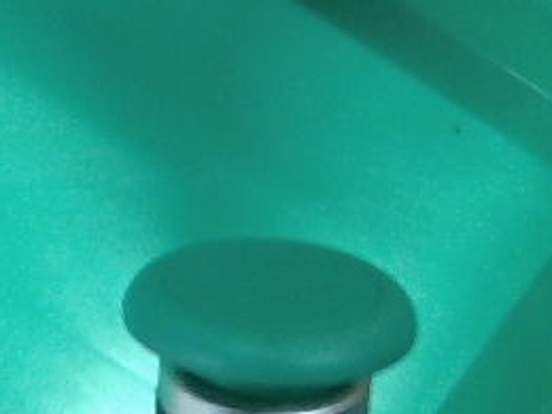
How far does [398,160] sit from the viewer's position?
9.01 inches

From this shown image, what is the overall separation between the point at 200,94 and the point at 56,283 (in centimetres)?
5.6

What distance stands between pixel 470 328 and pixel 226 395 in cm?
11.5

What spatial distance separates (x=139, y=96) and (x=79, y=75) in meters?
0.014

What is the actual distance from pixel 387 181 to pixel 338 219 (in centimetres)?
1.4

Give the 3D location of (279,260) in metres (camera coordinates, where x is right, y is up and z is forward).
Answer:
(0.000, -0.008, 0.156)

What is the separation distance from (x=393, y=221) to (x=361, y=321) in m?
0.094

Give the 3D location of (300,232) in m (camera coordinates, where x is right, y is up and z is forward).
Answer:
(0.006, -0.006, 0.231)

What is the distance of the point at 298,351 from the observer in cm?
13.3

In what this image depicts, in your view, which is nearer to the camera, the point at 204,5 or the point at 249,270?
the point at 249,270

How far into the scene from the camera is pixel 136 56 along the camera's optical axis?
222mm

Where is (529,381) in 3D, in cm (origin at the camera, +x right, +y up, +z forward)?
(5.6, -3.9, 22.5)

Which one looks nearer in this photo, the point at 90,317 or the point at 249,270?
the point at 249,270

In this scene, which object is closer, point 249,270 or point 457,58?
point 249,270

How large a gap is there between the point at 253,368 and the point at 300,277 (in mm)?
23

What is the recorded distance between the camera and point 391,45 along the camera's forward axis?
0.224 metres

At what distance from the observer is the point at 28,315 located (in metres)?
0.231

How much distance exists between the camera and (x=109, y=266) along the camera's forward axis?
0.230 m

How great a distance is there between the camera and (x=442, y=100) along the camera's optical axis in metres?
0.227

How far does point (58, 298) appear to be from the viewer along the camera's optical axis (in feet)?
0.757

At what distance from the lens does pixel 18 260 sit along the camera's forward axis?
228 millimetres
